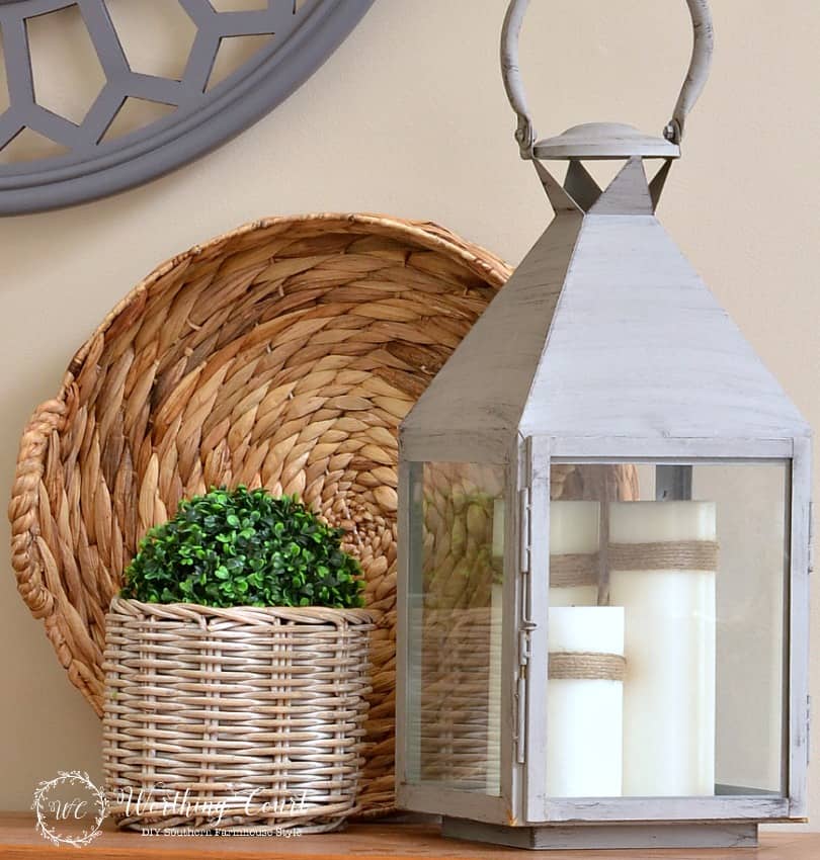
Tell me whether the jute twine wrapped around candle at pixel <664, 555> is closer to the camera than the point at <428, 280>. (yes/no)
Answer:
yes
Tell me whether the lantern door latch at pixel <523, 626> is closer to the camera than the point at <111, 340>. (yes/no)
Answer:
yes
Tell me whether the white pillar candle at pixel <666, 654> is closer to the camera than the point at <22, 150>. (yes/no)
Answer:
yes
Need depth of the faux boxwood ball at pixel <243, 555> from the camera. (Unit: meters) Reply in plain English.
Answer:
The z-distance from the camera to the faux boxwood ball at pixel <243, 555> is 1.532 m.
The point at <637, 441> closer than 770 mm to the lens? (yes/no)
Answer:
no
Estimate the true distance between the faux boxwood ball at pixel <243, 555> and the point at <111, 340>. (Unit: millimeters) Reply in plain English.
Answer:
The faux boxwood ball at pixel <243, 555> and the point at <111, 340> are 274 mm apart.
